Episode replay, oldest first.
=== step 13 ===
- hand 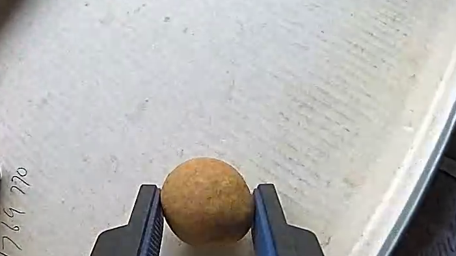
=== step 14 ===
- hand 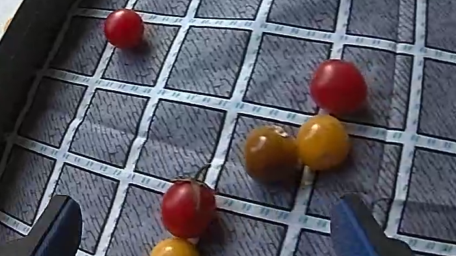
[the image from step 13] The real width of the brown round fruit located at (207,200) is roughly 2.6 centimetres.
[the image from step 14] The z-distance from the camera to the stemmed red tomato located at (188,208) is 14.9 centimetres.
